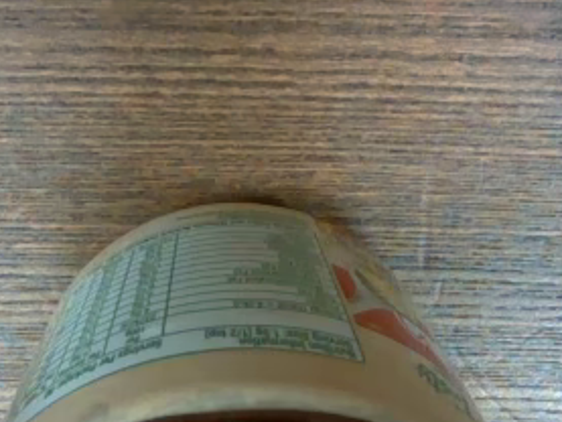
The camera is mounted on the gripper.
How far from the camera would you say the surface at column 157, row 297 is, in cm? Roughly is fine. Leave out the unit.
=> 8
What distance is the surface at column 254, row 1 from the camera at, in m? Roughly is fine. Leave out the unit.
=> 0.10
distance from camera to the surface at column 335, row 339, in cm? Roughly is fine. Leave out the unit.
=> 7
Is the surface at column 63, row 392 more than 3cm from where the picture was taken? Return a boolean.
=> true
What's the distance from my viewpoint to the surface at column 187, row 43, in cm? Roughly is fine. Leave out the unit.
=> 10
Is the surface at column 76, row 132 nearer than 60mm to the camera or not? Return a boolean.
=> false
